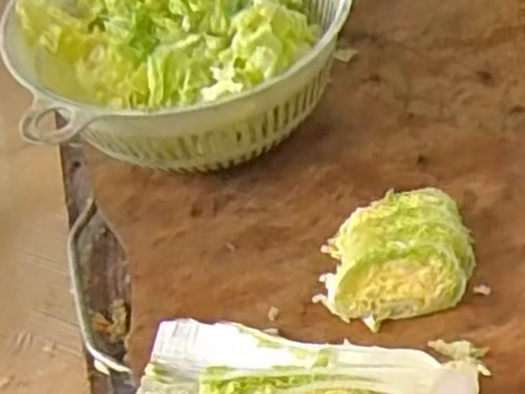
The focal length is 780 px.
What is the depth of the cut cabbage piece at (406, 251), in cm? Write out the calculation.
Edges: (322, 252), (474, 252)
True span ~ 8.2 cm
Span in the image = 474 - 322 = 152 px
Depth = focal length * true span / span in the image = 780 * 8.2 / 152 = 42.1 cm
